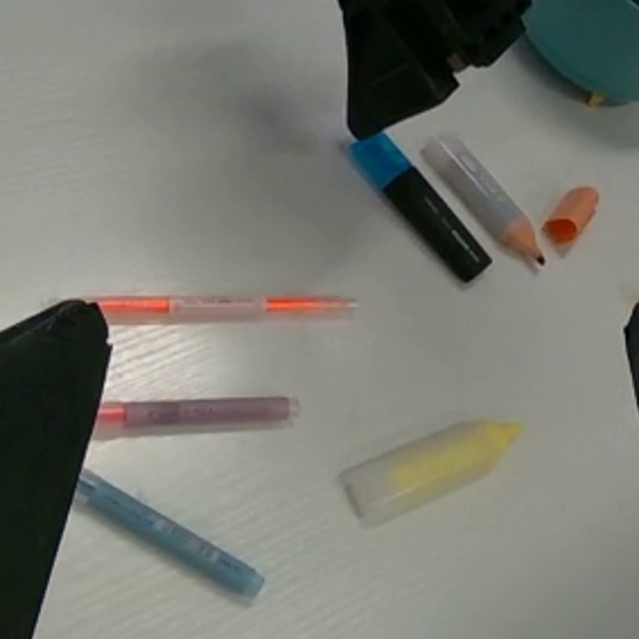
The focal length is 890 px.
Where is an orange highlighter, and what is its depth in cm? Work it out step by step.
Pixel: (454, 163)
Endpoints: (434, 140), (541, 262)
Apparent size = sqrt((541 - 434)^2 + (262 - 140)^2) = 162 px
Actual size: about 10.0 cm
Distance = focal length * actual size / apparent size = 890 * 10.0 / 162 = 54.9 cm
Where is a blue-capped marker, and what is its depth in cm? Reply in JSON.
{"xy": [380, 161], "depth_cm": 51.0}
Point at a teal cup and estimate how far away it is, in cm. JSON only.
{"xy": [601, 21], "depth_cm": 58.2}
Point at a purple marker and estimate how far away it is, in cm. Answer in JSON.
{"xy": [240, 409], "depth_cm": 40.5}
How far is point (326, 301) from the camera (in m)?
0.458
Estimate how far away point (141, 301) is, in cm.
41.3
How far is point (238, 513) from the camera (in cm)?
38.5
